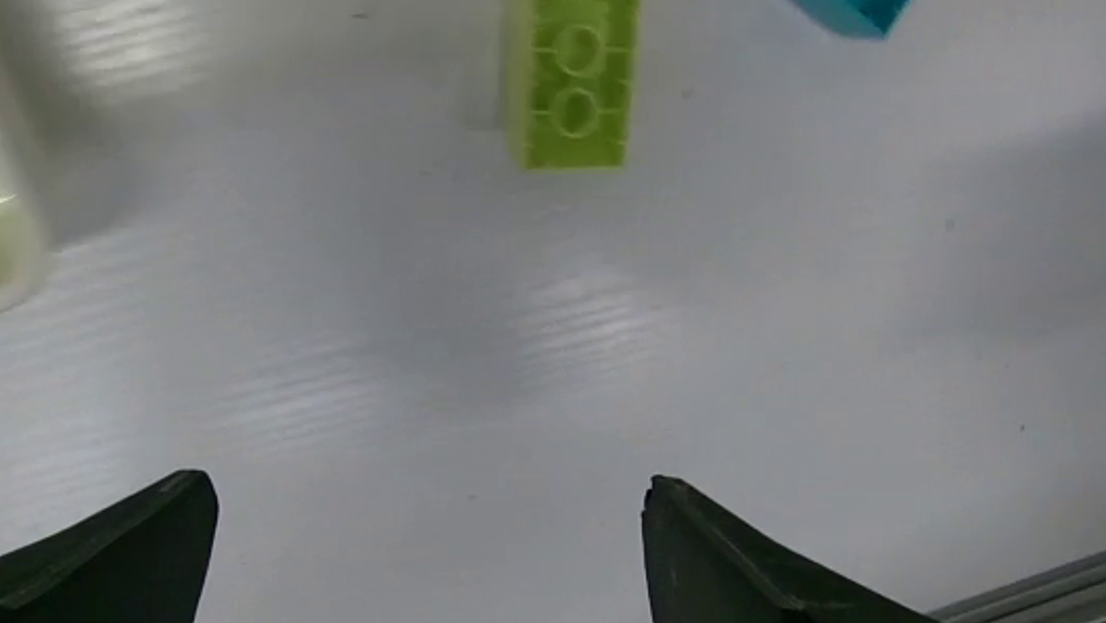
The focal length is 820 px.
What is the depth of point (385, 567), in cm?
30.1
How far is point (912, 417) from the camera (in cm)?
33.2
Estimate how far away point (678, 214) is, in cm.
26.8
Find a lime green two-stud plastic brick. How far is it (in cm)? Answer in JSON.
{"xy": [571, 74], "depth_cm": 22.0}
